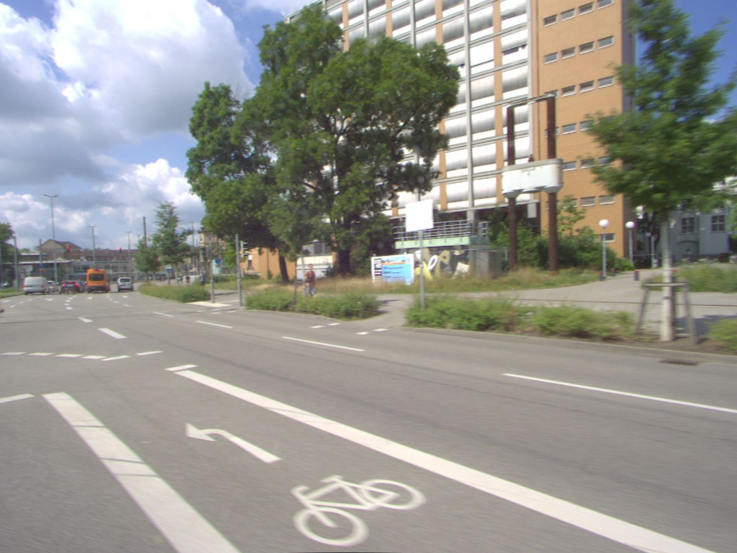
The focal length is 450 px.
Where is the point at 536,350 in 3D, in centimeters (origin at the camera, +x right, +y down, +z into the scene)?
(332, 141, 915)

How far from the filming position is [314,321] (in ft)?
49.5

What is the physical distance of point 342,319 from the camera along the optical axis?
48.5ft

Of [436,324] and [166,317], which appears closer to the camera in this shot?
[436,324]

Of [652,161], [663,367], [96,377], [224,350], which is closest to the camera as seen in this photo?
[96,377]

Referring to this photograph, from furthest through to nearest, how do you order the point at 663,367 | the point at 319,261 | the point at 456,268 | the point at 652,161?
the point at 319,261 → the point at 456,268 → the point at 652,161 → the point at 663,367

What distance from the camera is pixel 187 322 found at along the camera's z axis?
15.3 m

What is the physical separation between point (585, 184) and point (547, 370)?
4469 centimetres

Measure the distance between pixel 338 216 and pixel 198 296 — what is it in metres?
10.4

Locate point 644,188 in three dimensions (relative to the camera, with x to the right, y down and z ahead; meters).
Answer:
(4.87, -1.50, 8.33)

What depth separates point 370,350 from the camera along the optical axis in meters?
9.22

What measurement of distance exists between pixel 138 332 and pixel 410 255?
15.8 m

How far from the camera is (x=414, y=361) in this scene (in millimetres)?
7849

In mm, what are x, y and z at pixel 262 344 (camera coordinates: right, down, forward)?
(-2404, 1489, 10076)

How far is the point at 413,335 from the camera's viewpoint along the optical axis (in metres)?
11.4

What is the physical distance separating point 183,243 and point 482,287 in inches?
812

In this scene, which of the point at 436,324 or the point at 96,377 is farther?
the point at 436,324

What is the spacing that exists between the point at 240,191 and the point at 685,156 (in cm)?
2756

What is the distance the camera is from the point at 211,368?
24.4 ft

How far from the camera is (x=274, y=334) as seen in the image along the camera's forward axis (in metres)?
11.9

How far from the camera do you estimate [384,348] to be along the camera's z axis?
9527mm

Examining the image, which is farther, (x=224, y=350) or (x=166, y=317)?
(x=166, y=317)

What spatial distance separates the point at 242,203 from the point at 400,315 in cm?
2009
